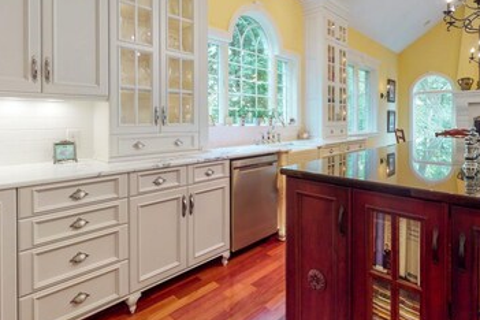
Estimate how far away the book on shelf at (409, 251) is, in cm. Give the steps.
Edge pixels: (409, 218), (409, 281)
Physical size: about 21.5 cm
Size in pixels = 281 - 218 = 63 px
Focal length: about 330 px
Depth = focal length * physical size / size in pixels = 330 * 21.5 / 63 = 112.6 cm
